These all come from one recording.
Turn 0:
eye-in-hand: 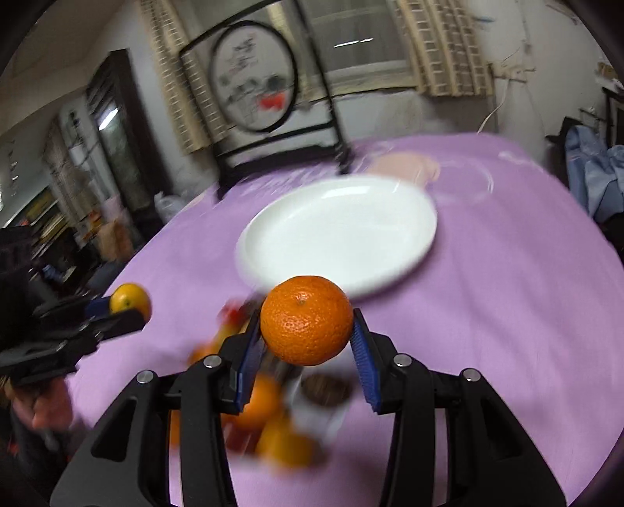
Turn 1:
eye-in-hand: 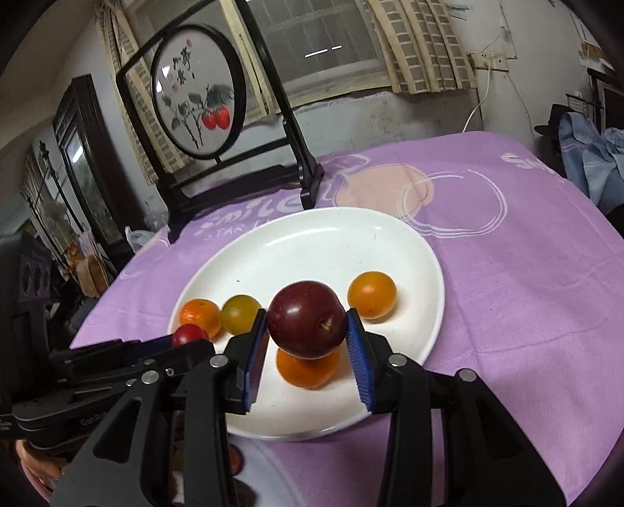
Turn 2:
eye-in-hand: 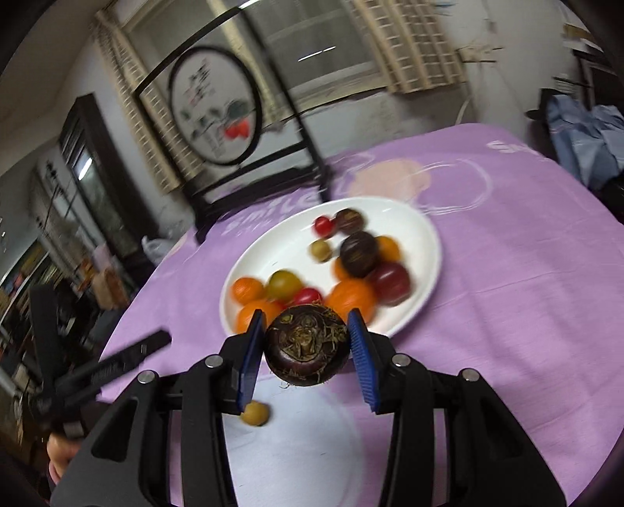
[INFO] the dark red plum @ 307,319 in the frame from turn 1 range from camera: 10.5 cm
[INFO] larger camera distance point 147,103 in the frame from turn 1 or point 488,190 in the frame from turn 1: Point 147,103 in the frame from turn 1
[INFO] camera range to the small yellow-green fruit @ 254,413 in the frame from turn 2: 16.4 cm
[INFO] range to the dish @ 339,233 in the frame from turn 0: 31.4 cm
